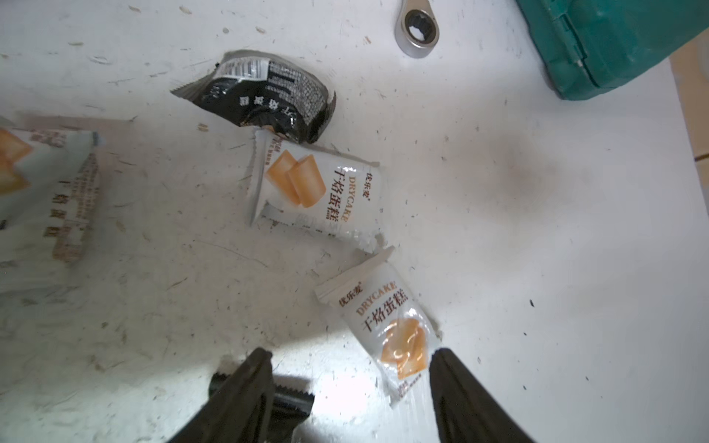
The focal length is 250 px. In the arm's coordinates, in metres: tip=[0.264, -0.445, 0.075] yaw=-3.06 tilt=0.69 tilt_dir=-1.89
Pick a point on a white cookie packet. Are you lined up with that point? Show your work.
White cookie packet: at (387, 329)
Where the gripper would land if lowered vertically: (323, 324)
Gap right in the picture ≈ 0.032 m
Gap up in the picture ≈ -0.001 m
Picture right, in the arm's axes = (cos(yaw), sin(yaw)) = (cos(-3.06), sin(-3.06)) = (-0.997, -0.082)
Picture up, in the arm's axes = (-sin(yaw), cos(yaw)) = (0.082, -0.997)
Move = gap right × picture right + gap up × picture up = 0.032 × (-0.997, -0.082) + (-0.001) × (0.082, -0.997) = (-0.032, -0.002) m
Goal = tip + move = (0.264, -0.445) + (-0.032, -0.002) = (0.232, -0.447) m
Length of the move = √((-0.032)² + (-0.002)²) = 0.032 m
Lined up (within 0.02 m)? 0.032 ≥ 0.02, so no
